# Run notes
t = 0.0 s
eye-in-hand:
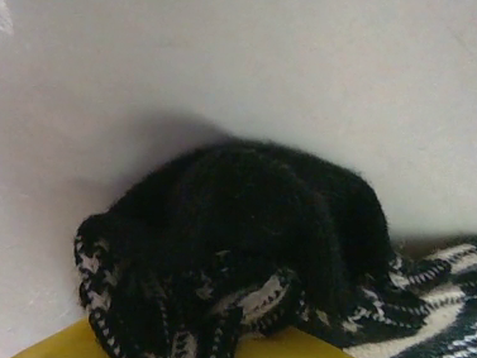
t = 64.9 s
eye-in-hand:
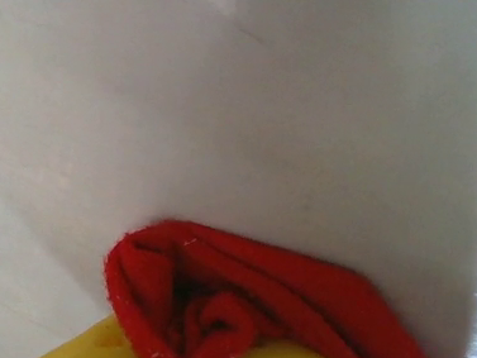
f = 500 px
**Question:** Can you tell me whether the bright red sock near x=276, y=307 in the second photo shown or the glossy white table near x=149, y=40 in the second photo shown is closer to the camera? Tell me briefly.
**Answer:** The glossy white table, it seems.

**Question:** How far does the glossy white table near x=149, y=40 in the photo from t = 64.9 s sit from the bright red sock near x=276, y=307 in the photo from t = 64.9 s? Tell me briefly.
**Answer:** About 4.6 cm.

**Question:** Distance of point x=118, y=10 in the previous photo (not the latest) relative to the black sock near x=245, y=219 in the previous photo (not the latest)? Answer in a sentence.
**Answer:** I get 3.6 cm.

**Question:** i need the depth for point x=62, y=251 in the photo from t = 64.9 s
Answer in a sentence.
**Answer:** It's roughly 10.3 cm from the lens.

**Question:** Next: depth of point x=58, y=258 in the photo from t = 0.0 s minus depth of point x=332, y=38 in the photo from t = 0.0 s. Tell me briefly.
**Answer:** By about 2.4 cm.

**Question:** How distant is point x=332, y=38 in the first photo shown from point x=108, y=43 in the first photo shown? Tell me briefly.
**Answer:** Somewhere around 2.9 cm.

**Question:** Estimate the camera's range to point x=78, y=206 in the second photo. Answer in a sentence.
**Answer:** Its depth is about 9.0 cm.

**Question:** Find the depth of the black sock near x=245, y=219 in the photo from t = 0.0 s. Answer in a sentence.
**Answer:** That's 7.8 cm.

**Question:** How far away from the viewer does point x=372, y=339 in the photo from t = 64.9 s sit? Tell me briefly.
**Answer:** About 8.2 cm from the camera.

